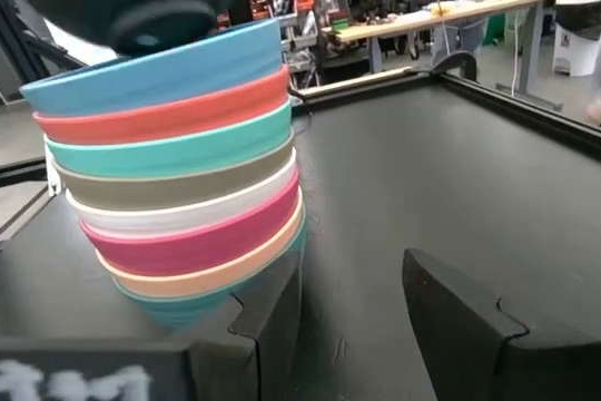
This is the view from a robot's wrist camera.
Give me the range from the camera to the turquoise bowl @ x=175, y=312. Tell me briefly.
Answer: Roughly 0.221 m.
How long is the light blue bowl @ x=209, y=66? Tell me briefly.
Answer: My estimate is 0.122 m.
Estimate how far the pink-red bowl @ x=173, y=255 lies from the turquoise bowl @ x=175, y=312 in the physical scene. Tell me briefly.
Answer: 0.046 m or so.
